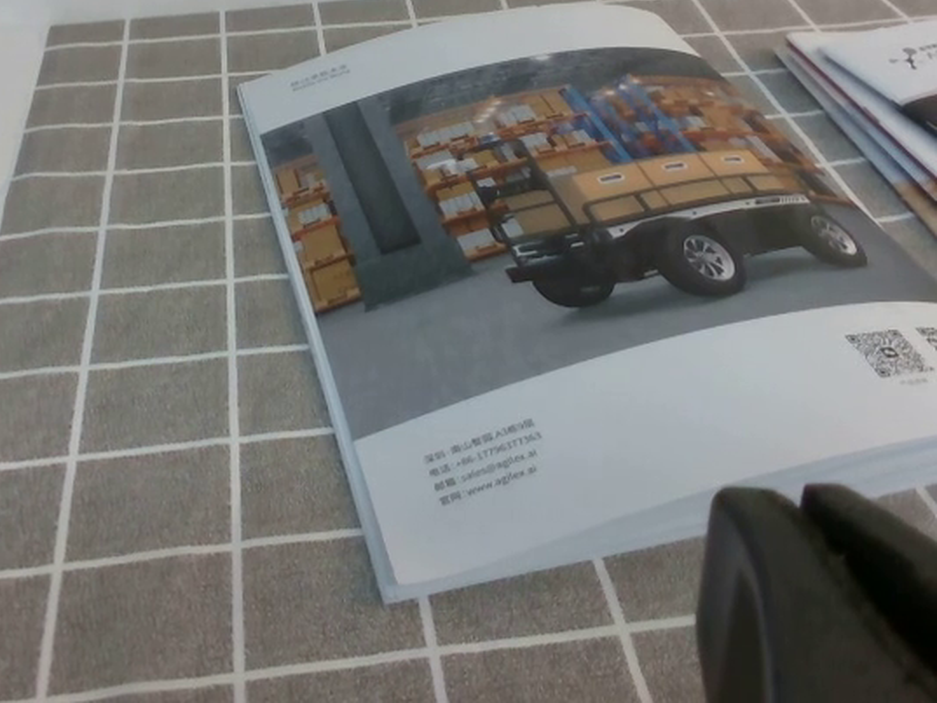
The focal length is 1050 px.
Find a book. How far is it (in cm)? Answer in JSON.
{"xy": [597, 302], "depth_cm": 34.0}
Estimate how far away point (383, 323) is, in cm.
35.2
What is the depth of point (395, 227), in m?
0.389
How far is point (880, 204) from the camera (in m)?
0.412
